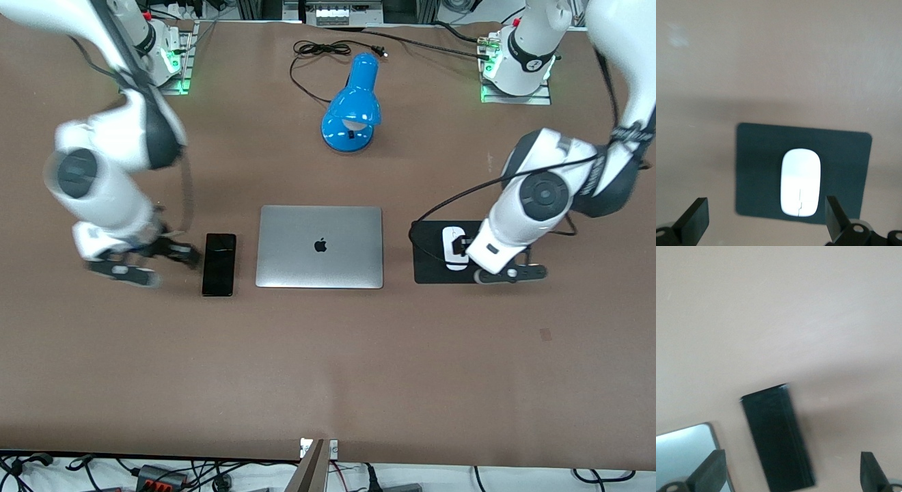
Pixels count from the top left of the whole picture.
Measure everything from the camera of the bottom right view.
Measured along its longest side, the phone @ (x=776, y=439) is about 15.6 cm.
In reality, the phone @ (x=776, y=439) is 7.0 cm wide.
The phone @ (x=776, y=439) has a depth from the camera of 33.6 cm.
